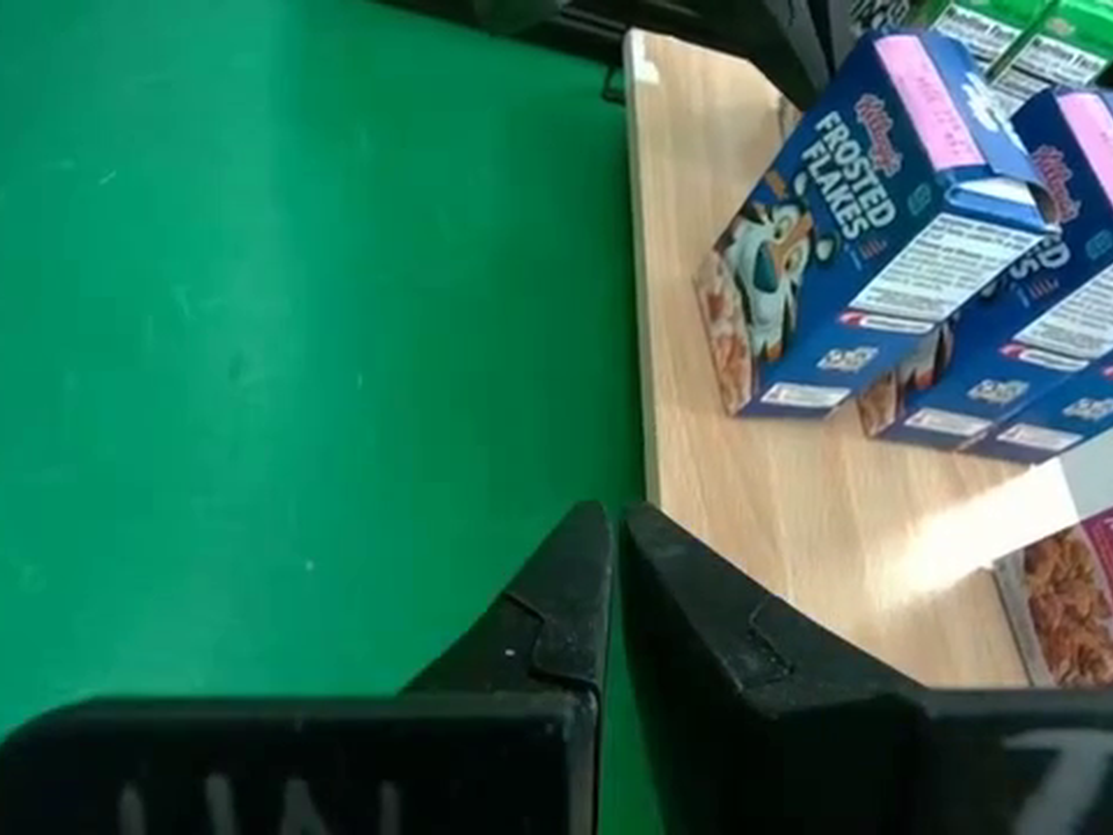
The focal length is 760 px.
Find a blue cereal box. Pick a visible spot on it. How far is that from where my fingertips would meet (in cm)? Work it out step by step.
Where the fingertips would meet: pixel (628, 544), depth ≈ 10.9 cm
Blue cereal box: pixel (893, 209), depth ≈ 21.3 cm
Ahead = object depth - fingertip depth = 21.3 - 10.9 = 10.4 cm
Right of the fingertips ≈ 8.6 cm
Down from the fingertips ≈ -7.7 cm
Distance = √(ahead² + right² + down²) = √(10.4² + 8.6² + (-7.7)²) = 15.5 cm
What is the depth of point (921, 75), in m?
0.21
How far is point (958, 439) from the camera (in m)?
0.30
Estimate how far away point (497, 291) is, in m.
0.35
